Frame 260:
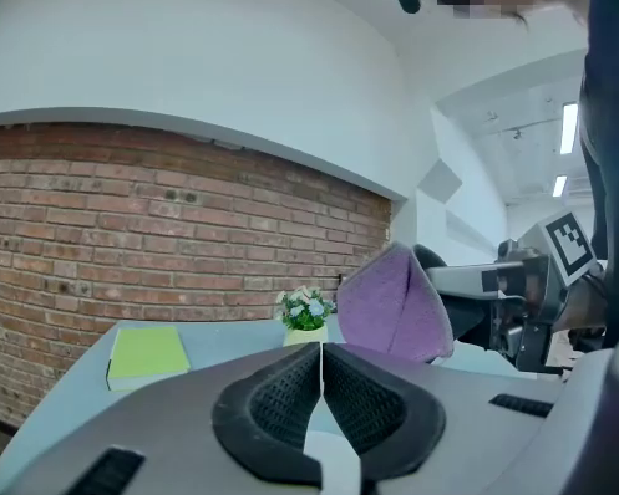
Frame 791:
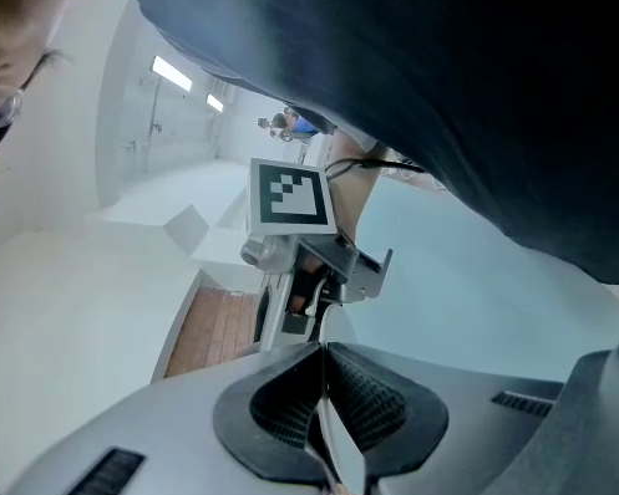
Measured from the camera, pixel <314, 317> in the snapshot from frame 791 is 14 cm away.
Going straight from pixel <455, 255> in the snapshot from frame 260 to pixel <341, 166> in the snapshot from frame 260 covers 187 cm.
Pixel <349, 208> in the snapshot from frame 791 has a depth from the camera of 18 cm.
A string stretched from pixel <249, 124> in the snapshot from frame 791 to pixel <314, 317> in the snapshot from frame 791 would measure 561 cm.
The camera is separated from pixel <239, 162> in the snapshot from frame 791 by 493 cm.
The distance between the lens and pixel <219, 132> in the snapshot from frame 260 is 57 cm.
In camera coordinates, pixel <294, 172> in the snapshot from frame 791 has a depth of 15 cm.
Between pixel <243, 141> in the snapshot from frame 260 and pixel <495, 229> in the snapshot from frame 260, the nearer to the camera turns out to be pixel <243, 141> in the snapshot from frame 260.
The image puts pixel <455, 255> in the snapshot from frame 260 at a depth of 179 cm.
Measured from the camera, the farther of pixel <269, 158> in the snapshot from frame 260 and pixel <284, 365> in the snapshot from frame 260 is pixel <269, 158> in the snapshot from frame 260.
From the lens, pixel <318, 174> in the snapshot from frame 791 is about 16 cm away.
